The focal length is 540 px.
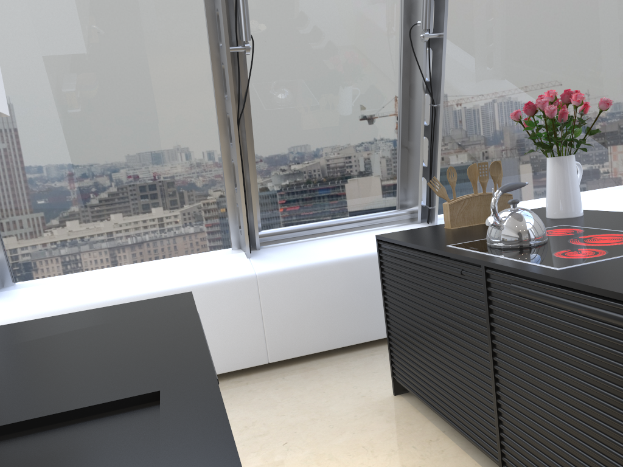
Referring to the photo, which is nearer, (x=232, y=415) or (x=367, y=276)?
(x=232, y=415)

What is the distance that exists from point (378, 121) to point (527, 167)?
4.48 feet

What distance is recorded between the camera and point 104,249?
3.52m

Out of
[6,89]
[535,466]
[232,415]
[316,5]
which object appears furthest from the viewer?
[316,5]

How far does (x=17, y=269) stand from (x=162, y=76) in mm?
1522

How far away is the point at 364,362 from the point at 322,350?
0.29 meters

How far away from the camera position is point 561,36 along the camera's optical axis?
393 centimetres

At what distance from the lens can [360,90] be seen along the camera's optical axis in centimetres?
363

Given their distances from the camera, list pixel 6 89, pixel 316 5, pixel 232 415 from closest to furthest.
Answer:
pixel 232 415 < pixel 6 89 < pixel 316 5

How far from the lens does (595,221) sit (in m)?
2.32

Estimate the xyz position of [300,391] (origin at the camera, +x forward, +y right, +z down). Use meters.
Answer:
(3.03, -0.06, 0.89)

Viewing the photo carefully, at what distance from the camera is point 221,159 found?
353 cm

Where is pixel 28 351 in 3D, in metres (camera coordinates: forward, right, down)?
(1.42, -0.74, 0.31)

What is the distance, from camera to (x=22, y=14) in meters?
2.93

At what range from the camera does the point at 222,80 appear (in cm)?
333

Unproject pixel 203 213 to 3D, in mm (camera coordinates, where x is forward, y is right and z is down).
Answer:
(3628, -726, -137)

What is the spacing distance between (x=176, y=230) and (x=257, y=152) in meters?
0.76

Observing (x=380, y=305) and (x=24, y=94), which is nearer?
(x=24, y=94)

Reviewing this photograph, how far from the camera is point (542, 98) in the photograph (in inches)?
100

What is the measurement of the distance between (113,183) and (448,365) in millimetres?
2321

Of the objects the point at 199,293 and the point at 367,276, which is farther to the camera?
the point at 367,276

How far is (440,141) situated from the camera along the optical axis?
361cm

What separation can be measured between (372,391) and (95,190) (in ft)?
6.80
